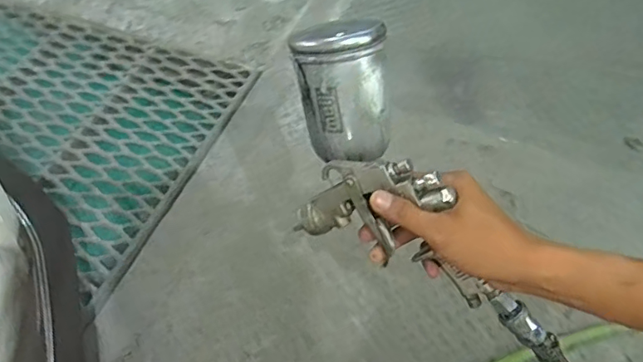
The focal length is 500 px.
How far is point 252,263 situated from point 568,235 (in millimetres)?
514

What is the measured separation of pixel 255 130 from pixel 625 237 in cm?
65.6

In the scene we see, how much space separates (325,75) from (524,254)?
199mm

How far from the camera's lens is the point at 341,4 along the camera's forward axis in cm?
115.9

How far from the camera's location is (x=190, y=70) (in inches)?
40.82

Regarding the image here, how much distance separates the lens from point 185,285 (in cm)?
76.9

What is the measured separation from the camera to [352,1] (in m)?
1.159

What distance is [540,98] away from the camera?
0.954 meters

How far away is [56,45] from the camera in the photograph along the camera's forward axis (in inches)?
42.44

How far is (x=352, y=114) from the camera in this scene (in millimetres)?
411

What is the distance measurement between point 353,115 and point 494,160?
0.540 metres

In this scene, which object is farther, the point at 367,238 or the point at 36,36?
the point at 36,36

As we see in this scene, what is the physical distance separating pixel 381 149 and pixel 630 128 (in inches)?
28.23

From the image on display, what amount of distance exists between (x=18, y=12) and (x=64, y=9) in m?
0.107

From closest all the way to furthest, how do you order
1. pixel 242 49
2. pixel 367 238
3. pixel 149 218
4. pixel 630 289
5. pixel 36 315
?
pixel 630 289 < pixel 367 238 < pixel 36 315 < pixel 149 218 < pixel 242 49

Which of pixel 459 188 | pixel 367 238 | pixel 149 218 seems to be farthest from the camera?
pixel 149 218

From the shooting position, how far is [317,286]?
2.536ft

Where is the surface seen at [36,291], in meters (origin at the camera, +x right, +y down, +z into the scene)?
(-0.304, 0.117, 0.537)

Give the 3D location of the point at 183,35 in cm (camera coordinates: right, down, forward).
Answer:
(-30.3, -31.9, 108.9)

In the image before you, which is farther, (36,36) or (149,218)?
(36,36)

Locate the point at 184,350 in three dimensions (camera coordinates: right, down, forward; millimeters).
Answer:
(-195, 241, 716)

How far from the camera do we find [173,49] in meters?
1.070

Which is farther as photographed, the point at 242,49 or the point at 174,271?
the point at 242,49
